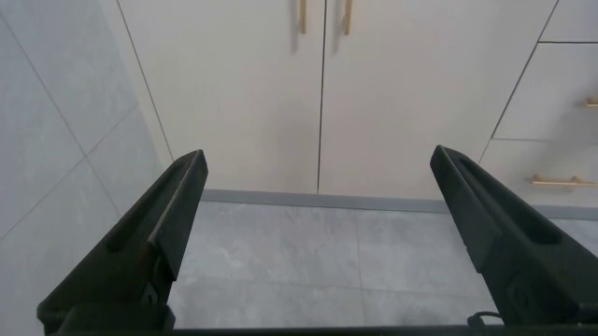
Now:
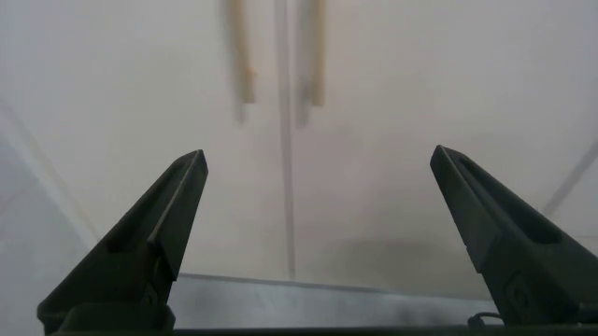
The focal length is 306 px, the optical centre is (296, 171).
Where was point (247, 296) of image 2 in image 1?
[277, 212]
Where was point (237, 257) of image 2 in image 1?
[276, 168]
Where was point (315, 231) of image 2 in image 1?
[337, 141]
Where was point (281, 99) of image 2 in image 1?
[324, 31]
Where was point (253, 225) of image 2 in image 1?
[293, 136]
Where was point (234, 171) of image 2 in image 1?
[285, 88]
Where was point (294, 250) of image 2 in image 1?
[320, 160]
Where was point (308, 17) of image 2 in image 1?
out of view
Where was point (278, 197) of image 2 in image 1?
[314, 110]
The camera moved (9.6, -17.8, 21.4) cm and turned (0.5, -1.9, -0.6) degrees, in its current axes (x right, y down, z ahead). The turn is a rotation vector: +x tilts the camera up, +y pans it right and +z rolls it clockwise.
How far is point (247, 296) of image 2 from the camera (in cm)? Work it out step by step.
In image 1: (277, 212)
Lens distortion: small
Without the rotation = (277, 212) rotated by (-0.5, 1.9, 0.6) degrees = (287, 215)
Parallax in y = 215 - 296 = -81 px
Pixels from centre = 215 - 171 = 44 px
Depth = (focal length · move down - pixels from centre · move ahead) / parallax = (306 · (-17.8) - 44 · 21.4) / (-81) = (-5446.8 - 941.6) / (-81) = -6388.4 / (-81) = 78.9 cm
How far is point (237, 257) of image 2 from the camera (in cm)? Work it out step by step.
In image 1: (276, 168)
Lens distortion: small
Without the rotation = (276, 168) rotated by (-0.5, 1.9, 0.6) degrees = (286, 171)
Parallax in y = 171 - 257 = -86 px
Pixels from centre = 171 - 171 = 0 px
Depth = (focal length · move down - pixels from centre · move ahead) / parallax = (306 · (-17.8) - 0 · 21.4) / (-86) = (-5446.8 - 0) / (-86) = -5446.8 / (-86) = 63.3 cm
